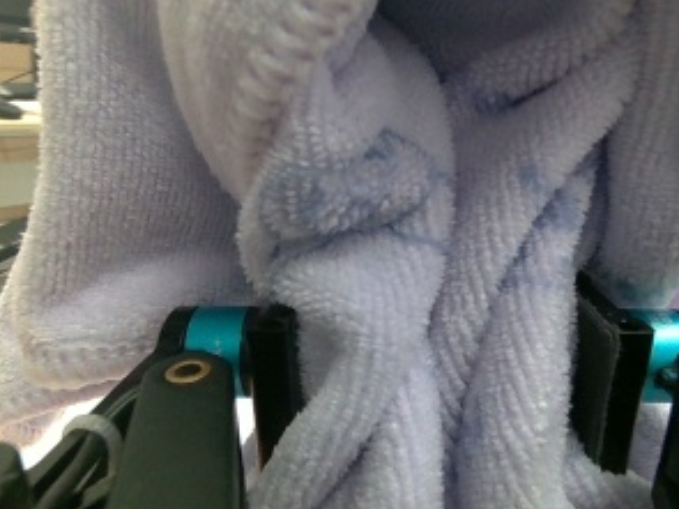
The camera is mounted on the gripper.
depth of the spot at pixel x=231, y=293 relative to the spot at pixel x=530, y=270, how much more
In cm, please. A rough figure will do. Digits only.
Answer:
2
Tell me the distance from the viewpoint to the spot at pixel x=673, y=470. In cm, please. A rough figure will do. Digits only.
Answer:
7
What depth does the camera see the spot at pixel x=134, y=38 at (cm)? A rough figure will do. Digits only.
Answer:
8
depth of the spot at pixel x=413, y=450
In cm, please. A rough figure will do. Digits only.
Answer:
7
What's the depth to the spot at pixel x=371, y=266 (cm)? A rough figure will do. Digits only.
Answer:
7
What's the z-distance of the spot at pixel x=70, y=120 from the camera (cm)? A rough figure will do. Digits only.
Answer:
8
